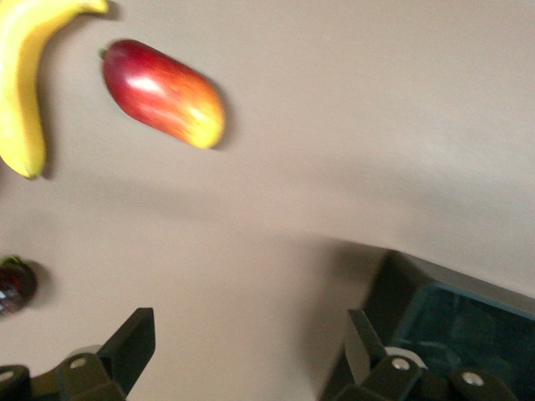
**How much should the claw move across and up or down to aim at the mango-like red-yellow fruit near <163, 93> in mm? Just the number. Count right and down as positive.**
[-80, -146]

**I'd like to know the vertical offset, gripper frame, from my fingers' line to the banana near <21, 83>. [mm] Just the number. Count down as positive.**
-163

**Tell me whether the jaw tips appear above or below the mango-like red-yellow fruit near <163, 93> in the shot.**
below

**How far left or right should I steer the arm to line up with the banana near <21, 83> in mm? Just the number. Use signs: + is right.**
-226

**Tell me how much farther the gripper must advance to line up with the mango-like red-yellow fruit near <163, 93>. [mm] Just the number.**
122

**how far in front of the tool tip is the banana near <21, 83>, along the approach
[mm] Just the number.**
155

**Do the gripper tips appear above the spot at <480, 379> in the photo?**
yes

